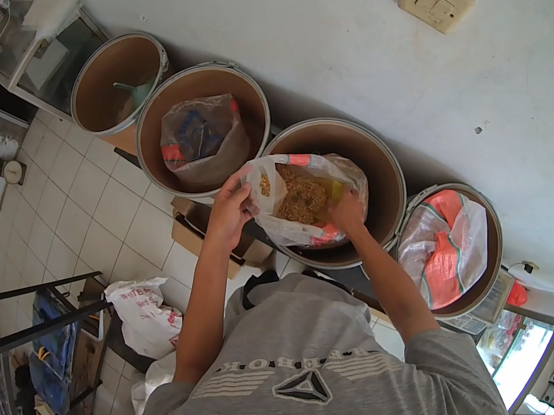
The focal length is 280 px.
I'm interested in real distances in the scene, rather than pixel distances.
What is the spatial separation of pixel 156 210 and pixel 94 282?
0.615 m

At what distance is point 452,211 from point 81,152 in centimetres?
208.5

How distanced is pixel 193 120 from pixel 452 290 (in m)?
0.951

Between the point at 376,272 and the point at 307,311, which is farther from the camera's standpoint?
the point at 376,272

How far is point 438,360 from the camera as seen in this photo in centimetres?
26.0

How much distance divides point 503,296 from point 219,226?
1.248m

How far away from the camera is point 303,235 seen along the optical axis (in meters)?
0.591

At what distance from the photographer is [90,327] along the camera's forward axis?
127.1 centimetres

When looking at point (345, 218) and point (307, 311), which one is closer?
point (307, 311)

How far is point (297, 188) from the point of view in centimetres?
83.4

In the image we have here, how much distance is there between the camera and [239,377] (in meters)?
0.251

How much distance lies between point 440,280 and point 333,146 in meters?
0.476

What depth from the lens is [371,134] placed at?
662 mm

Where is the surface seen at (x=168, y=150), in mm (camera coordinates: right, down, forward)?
(-324, -164, 770)

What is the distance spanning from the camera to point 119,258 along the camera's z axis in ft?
4.811

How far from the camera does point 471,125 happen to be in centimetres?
41.6

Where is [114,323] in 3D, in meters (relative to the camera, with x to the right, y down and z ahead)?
(-0.927, 0.663, 1.276)

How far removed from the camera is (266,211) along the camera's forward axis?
520mm

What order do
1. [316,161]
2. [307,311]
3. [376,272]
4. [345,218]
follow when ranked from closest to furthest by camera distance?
[307,311]
[376,272]
[345,218]
[316,161]

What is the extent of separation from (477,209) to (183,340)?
737mm

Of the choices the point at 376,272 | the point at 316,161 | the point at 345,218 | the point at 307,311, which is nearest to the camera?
the point at 307,311

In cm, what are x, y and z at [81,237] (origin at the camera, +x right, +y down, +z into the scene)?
(-130.3, 21.4, 150.6)

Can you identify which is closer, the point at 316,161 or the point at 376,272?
the point at 376,272
